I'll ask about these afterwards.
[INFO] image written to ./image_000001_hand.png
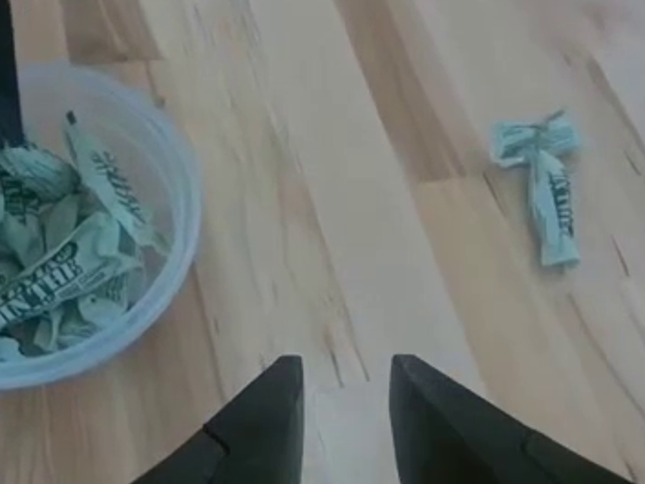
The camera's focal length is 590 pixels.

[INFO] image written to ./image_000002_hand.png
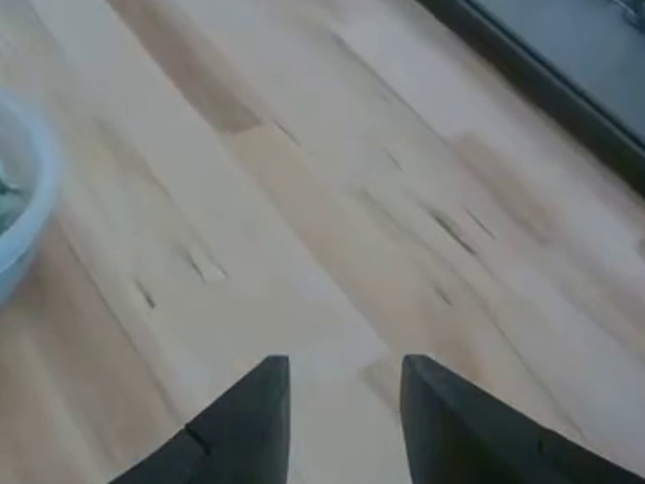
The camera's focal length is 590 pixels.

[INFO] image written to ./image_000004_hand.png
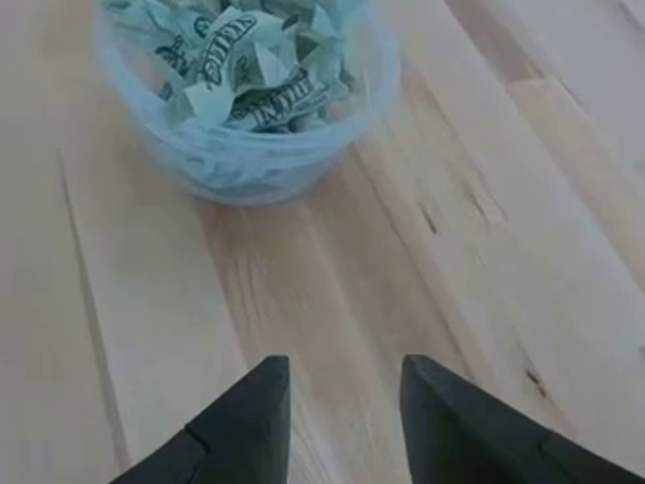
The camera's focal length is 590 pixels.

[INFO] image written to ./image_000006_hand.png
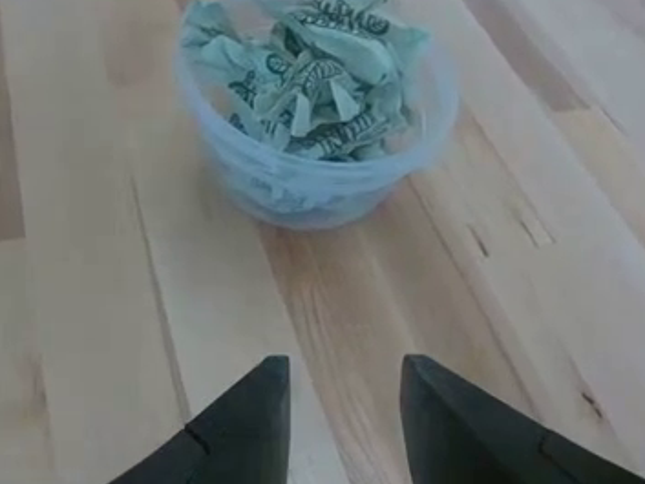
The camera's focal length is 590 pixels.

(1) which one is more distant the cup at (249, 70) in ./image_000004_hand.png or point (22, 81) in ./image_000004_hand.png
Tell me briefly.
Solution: It's point (22, 81) in ./image_000004_hand.png.
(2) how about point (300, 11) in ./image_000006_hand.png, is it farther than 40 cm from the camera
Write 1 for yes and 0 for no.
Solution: 0
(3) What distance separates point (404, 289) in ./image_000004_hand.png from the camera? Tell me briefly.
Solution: Estimated at 23 cm.
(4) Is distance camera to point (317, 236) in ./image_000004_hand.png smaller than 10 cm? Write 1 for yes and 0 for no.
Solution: 0
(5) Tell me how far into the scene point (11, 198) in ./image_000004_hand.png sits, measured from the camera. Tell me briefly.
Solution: I'd estimate 21 cm.
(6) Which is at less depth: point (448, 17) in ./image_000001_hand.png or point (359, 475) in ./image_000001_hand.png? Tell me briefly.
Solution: Point (359, 475) in ./image_000001_hand.png, it seems.
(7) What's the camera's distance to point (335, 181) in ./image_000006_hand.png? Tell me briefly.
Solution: Somewhere near 20 cm.
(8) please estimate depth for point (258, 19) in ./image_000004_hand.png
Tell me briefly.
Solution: It's roughly 19 cm from the lens.
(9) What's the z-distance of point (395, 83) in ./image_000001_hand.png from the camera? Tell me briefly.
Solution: Roughly 29 cm.
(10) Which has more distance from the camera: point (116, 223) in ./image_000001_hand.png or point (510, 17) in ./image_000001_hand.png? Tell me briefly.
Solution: Point (510, 17) in ./image_000001_hand.png is the more distant one.
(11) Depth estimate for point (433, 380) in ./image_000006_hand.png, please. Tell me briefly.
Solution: About 9 cm from the camera.
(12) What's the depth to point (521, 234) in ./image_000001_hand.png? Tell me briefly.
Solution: Point (521, 234) in ./image_000001_hand.png sits about 26 cm away.
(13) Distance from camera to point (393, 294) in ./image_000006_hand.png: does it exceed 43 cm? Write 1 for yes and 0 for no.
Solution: 0
